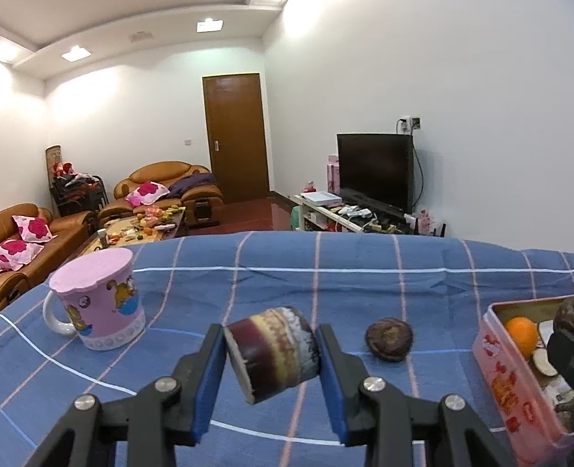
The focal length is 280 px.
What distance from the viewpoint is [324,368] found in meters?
0.092

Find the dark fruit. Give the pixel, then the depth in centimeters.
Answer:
(388,339), 20.9 centimeters

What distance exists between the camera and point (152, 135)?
11.876ft

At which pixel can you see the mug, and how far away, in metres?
[100, 306], 0.214 metres

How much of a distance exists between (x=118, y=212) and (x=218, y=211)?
1.212 m

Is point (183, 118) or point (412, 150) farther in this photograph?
point (183, 118)

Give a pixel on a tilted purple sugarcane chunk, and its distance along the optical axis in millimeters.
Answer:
(272,352), 90 millimeters

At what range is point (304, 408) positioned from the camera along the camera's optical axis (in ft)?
0.560

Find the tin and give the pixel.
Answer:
(508, 387)

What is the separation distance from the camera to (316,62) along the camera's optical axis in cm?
239.7

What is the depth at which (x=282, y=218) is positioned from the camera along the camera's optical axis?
11.316ft

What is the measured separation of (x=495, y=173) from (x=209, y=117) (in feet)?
12.681

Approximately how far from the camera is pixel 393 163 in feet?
4.913

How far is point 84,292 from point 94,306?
18mm

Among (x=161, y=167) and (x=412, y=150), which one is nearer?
(x=412, y=150)

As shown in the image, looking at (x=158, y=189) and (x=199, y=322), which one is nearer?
(x=199, y=322)

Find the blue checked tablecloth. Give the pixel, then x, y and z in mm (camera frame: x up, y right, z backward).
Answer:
(368,279), at (-45, 84, -275)

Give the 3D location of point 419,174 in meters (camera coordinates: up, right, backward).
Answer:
(0.363, 0.783, -1.493)

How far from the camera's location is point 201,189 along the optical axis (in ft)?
10.297

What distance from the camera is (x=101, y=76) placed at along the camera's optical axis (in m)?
3.059

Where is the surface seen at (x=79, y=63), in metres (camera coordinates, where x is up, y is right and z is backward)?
(2.778, -3.107, -2.783)

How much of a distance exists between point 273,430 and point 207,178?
353.4 cm
